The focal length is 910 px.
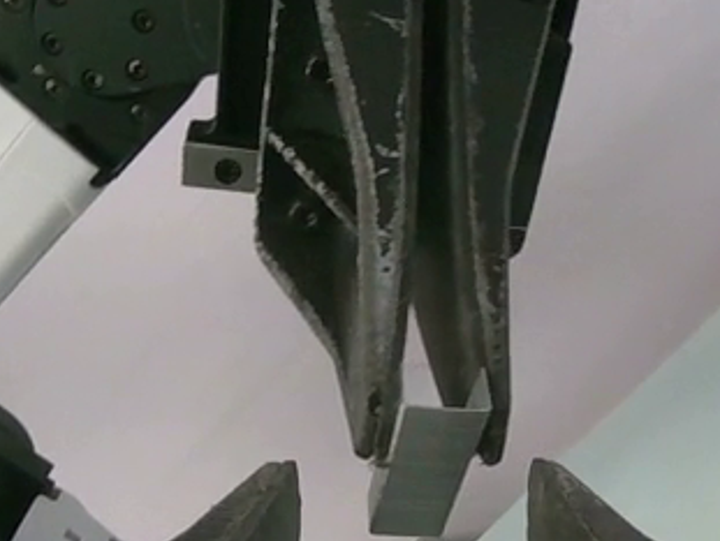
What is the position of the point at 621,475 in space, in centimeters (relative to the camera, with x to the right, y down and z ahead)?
(19.9, 15.5, 66.5)

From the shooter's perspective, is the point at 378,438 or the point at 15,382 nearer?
the point at 378,438

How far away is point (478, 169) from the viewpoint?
0.152 meters

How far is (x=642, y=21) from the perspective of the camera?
27.73 inches

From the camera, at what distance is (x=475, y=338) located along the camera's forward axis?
0.141 meters

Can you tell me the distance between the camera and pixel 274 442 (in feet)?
2.467

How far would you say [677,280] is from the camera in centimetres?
76.1

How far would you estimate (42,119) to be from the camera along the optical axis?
0.956 ft

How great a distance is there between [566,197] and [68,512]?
0.467m

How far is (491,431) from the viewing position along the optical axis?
5.54 inches

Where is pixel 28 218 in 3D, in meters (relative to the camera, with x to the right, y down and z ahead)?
(-0.107, -0.016, 0.304)

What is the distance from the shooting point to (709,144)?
736mm

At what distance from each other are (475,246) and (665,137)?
2.077 ft

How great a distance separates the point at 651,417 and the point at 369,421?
0.594 meters

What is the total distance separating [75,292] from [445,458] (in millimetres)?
600

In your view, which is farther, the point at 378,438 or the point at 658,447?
the point at 658,447

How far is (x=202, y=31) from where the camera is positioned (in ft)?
0.881

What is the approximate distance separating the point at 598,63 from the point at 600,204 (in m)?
0.110

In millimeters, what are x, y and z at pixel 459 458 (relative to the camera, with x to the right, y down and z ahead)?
(16, 30, 143)

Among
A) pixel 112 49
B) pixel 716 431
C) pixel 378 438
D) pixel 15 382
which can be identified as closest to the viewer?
pixel 378 438

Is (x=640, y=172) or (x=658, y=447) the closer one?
(x=658, y=447)

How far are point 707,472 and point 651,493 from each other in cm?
4.5

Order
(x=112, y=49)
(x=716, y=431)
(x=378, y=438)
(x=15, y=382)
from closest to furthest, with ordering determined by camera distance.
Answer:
(x=378, y=438) < (x=112, y=49) < (x=716, y=431) < (x=15, y=382)
